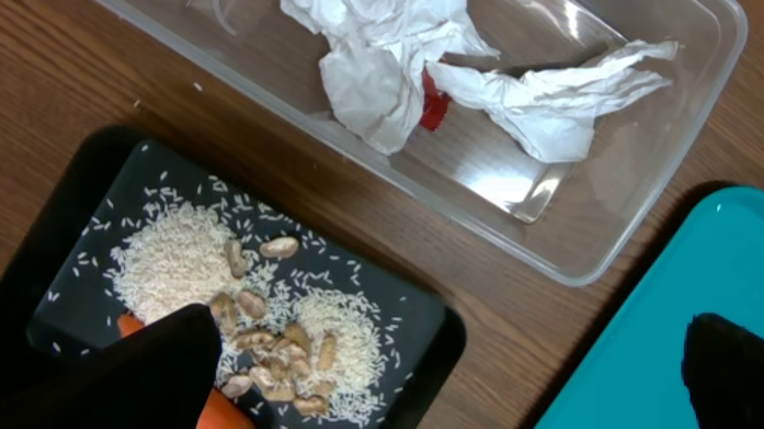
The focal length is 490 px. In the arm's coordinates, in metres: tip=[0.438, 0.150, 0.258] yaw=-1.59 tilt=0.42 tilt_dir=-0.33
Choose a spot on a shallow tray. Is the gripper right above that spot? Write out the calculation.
Shallow tray: at (74, 240)
Where the gripper would land: (405, 191)
Offset right in the picture ≈ -0.221 m
Offset up in the picture ≈ -0.037 m
Picture right, in the arm's axes = (cos(yaw), sin(yaw)) = (cos(-1.59), sin(-1.59)) = (-0.019, -1.000)
Picture up, in the arm's axes = (-sin(yaw), cos(yaw)) = (1.000, -0.019)
Move = offset right × picture right + offset up × picture up = -0.221 × (-0.019, -1.000) + (-0.037) × (1.000, -0.019) = (-0.033, 0.222) m
New position = tip + move = (0.438, 0.150) + (-0.033, 0.222) = (0.405, 0.372) m
Length of the move = √((-0.033)² + 0.222²) = 0.224 m
Lined up (within 0.02 m)? 0.224 ≥ 0.02, so no
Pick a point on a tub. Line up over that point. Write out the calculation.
Tub: at (656, 148)
Where the gripper would land: (405, 191)
Offset right in the picture ≈ 0.146 m
Offset up in the picture ≈ 0.031 m
Picture right, in the arm's axes = (cos(yaw), sin(yaw)) = (cos(-1.59), sin(-1.59)) = (-0.019, -1.000)
Picture up, in the arm's axes = (-sin(yaw), cos(yaw)) = (1.000, -0.019)
Move = offset right × picture right + offset up × picture up = 0.146 × (-0.019, -1.000) + 0.031 × (1.000, -0.019) = (0.028, -0.147) m
New position = tip + move = (0.438, 0.150) + (0.028, -0.147) = (0.466, 0.003) m
Length of the move = √(0.028² + (-0.147)²) = 0.150 m
Lined up before the move (within 0.02 m)? 0.150 ≥ 0.02, so no
